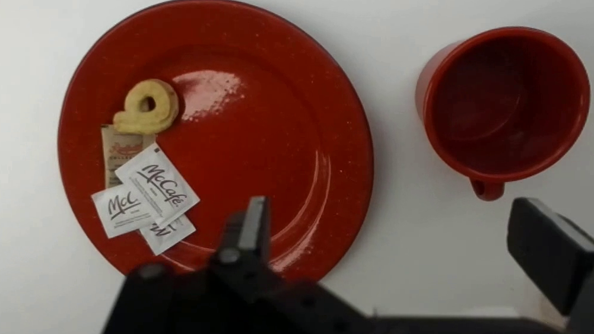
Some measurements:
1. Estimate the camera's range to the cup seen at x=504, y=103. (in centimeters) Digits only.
33.7
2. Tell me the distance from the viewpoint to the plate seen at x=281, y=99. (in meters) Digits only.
0.353
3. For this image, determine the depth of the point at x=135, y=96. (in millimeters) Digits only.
351
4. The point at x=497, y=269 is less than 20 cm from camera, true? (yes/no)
No.
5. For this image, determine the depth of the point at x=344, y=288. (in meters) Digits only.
0.402
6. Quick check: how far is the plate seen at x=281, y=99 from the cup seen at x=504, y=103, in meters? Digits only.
0.175
